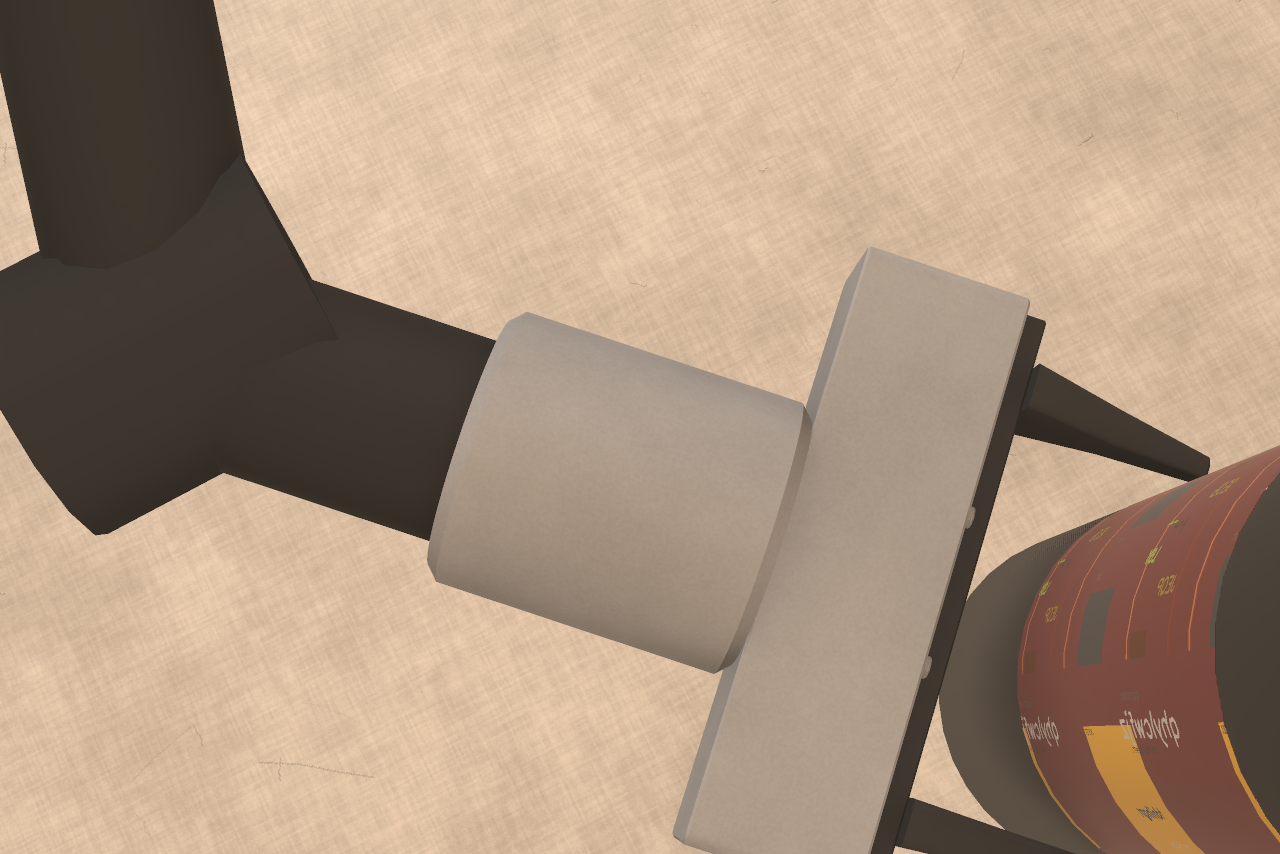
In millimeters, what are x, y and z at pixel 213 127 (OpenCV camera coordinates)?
(-91, -64, 372)

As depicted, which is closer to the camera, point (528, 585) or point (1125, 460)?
point (528, 585)

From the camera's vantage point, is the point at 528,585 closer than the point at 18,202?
Yes

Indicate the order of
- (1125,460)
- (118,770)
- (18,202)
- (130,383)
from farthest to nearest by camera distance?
(18,202) > (118,770) > (1125,460) > (130,383)

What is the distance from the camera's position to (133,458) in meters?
0.366

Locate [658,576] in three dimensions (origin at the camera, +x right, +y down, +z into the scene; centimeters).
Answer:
(0.4, 3.1, 36.0)

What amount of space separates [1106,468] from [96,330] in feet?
1.476

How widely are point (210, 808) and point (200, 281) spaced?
0.360 meters

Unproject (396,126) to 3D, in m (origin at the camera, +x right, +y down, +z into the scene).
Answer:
(-0.102, -0.125, 0.728)

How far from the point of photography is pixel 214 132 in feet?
1.219

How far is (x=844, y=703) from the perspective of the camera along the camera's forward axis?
0.367 m

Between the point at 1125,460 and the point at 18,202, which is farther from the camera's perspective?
the point at 18,202

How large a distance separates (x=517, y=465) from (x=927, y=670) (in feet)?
0.320

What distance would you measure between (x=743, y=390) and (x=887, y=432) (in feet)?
0.106

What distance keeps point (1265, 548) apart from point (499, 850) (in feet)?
1.475

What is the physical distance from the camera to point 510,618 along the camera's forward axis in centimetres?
68.2

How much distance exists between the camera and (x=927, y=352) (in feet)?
1.251

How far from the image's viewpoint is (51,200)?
36.4cm

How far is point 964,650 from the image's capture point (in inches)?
17.34

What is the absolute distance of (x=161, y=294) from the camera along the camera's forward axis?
36.0 centimetres

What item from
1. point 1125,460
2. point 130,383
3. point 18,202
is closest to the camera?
point 130,383

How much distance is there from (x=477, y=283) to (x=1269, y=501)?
0.475m

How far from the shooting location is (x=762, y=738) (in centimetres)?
36.5
